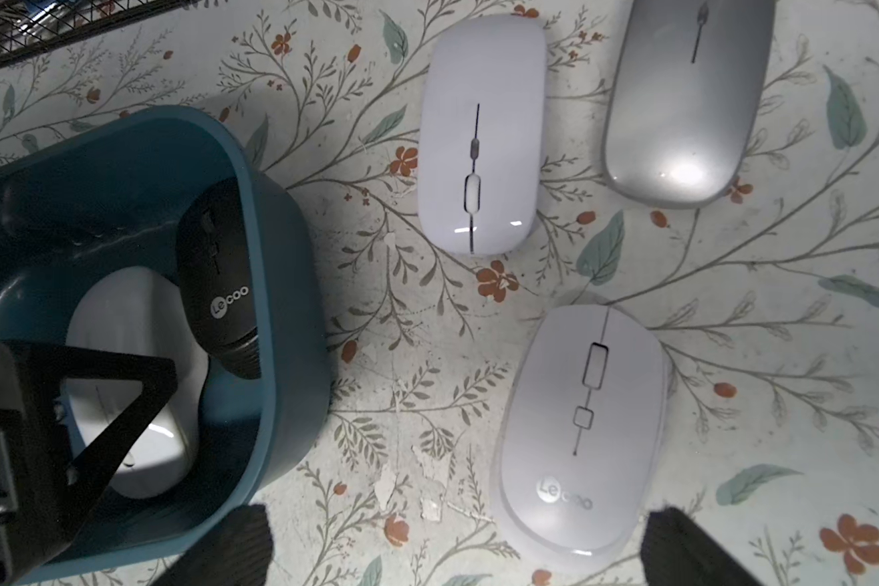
how much left or right till im lined up with the rounder white mouse at <130, 317>
I need it in cm. Answer: Left: 17.0 cm.
what's the forward distance to the rounder white mouse at <130, 317> from the fingertips along the tool axis
I need it in cm. Answer: Approx. 13.1 cm.
Figure out the three-component gripper-frame offset to the grey mouse at <700, 25>. I need it in cm. Answer: Right: 9.7 cm / up: 9.1 cm / forward: 14.8 cm.
